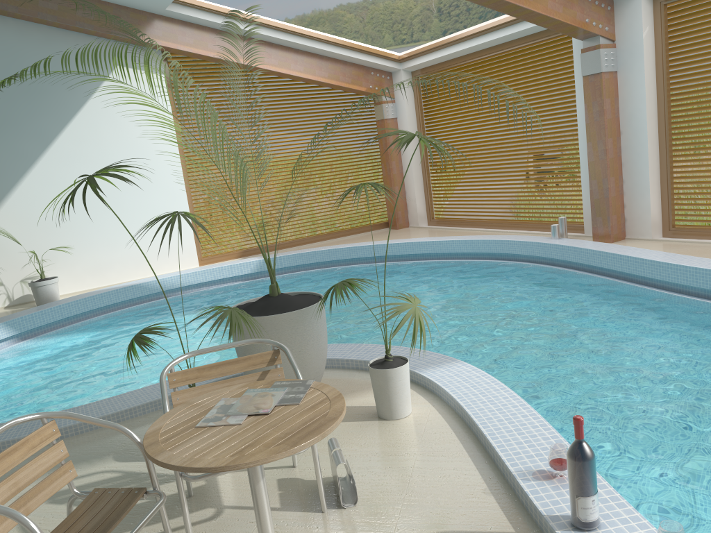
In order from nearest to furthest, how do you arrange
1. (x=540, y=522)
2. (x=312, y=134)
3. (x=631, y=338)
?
(x=540, y=522) → (x=631, y=338) → (x=312, y=134)

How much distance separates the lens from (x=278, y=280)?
10005 mm

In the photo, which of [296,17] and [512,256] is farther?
[296,17]

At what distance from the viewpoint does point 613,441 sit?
3.59 metres

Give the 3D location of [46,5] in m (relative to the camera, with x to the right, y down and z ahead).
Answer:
(-4.48, -3.79, 8.92)

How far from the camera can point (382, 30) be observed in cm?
1669

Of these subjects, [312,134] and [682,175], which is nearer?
[312,134]

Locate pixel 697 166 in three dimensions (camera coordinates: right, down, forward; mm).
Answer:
(4303, -1263, 7749)

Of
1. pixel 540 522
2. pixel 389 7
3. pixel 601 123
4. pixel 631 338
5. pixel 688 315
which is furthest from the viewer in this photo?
pixel 389 7

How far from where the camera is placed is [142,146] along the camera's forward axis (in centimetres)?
1009

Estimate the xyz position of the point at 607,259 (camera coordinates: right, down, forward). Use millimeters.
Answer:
(2980, -78, 7289)

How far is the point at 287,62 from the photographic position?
10.9 m

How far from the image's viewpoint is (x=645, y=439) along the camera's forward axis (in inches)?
140

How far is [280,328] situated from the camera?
12.8 ft

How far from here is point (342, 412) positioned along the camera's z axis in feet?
6.84

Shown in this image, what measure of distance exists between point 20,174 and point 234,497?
316 inches

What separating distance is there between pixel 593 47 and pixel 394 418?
244 inches

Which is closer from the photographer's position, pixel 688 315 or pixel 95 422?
pixel 95 422

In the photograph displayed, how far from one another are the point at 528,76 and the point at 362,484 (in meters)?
8.32

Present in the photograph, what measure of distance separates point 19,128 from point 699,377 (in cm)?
931

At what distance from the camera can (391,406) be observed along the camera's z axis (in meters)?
3.64

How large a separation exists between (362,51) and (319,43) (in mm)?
833

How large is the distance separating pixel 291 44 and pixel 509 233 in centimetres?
497
